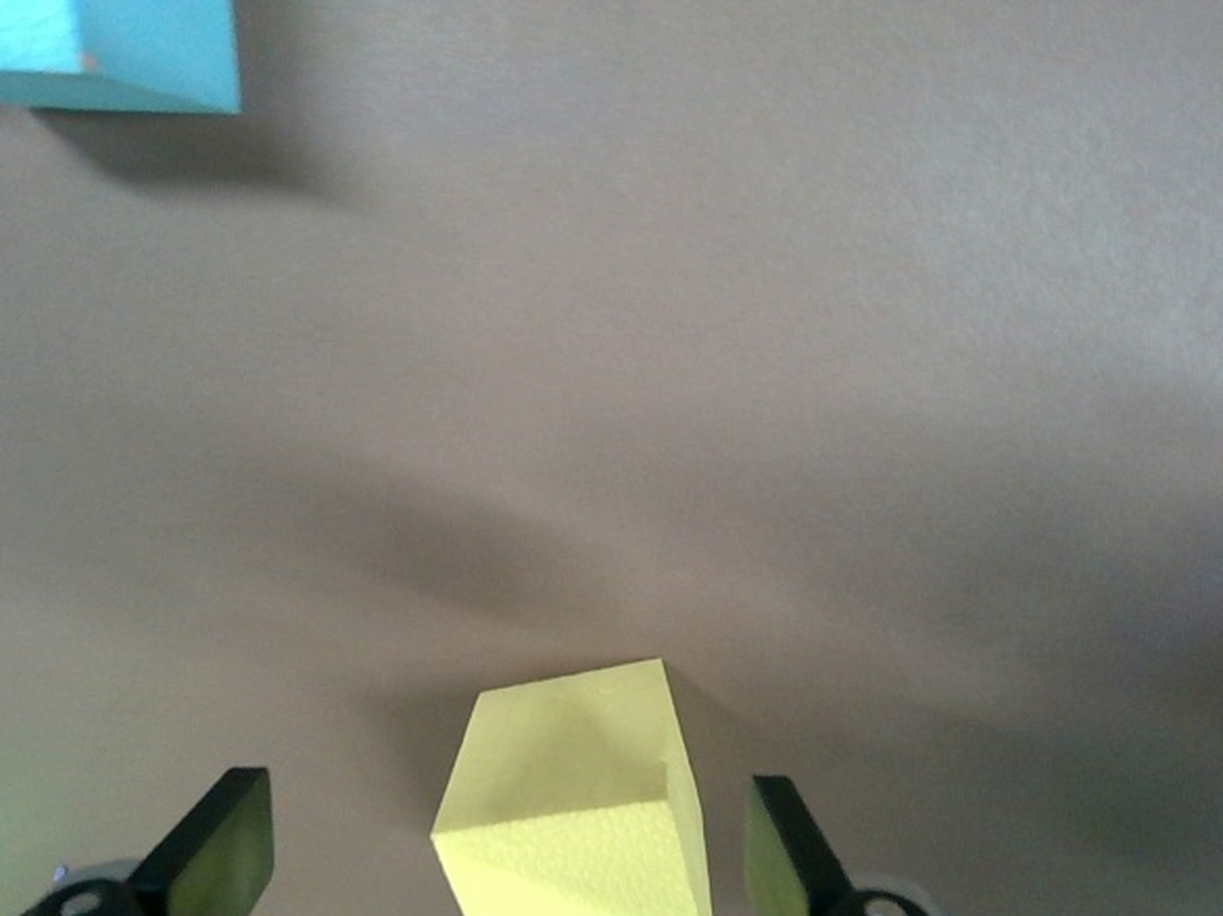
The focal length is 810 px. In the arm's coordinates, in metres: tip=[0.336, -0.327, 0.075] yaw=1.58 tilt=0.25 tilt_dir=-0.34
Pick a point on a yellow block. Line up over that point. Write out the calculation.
Yellow block: pixel (566, 835)
Spot straight below the gripper: (551, 625)
Gap right in the image ≈ 0.009 m
Gap up in the image ≈ -0.024 m
Image right, in the arm's axes = (cos(yaw), sin(yaw)) = (cos(1.58), sin(1.58)) = (-0.009, 1.000)
Image up, in the arm's axes = (-sin(yaw), cos(yaw)) = (-1.000, -0.009)
Move = gap right × image right + gap up × image up = 0.009 × (-0.009, 1.000) + (-0.024) × (-1.000, -0.009) = (0.024, 0.009) m
Goal = tip + move = (0.336, -0.327) + (0.024, 0.009) = (0.360, -0.318) m
Distance to move = √(0.024² + 0.009²) = 0.026 m
Lined up before moving (within 0.02 m)? 0.026 ≥ 0.02, so no
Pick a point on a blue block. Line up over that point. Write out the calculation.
Blue block: pixel (38, 53)
Spot straight below the gripper: (551, 625)
Gap right in the image ≈ -0.084 m
Gap up in the image ≈ 0.146 m
Image right, in the arm's axes = (cos(yaw), sin(yaw)) = (cos(1.58), sin(1.58)) = (-0.009, 1.000)
Image up, in the arm's axes = (-sin(yaw), cos(yaw)) = (-1.000, -0.009)
Move = gap right × image right + gap up × image up = -0.084 × (-0.009, 1.000) + 0.146 × (-1.000, -0.009) = (-0.145, -0.085) m
Goal = tip + move = (0.336, -0.327) + (-0.145, -0.085) = (0.191, -0.412) m
Distance to move = √((-0.145)² + (-0.085)²) = 0.168 m
Lined up before moving (within 0.02 m)? 0.168 ≥ 0.02, so no
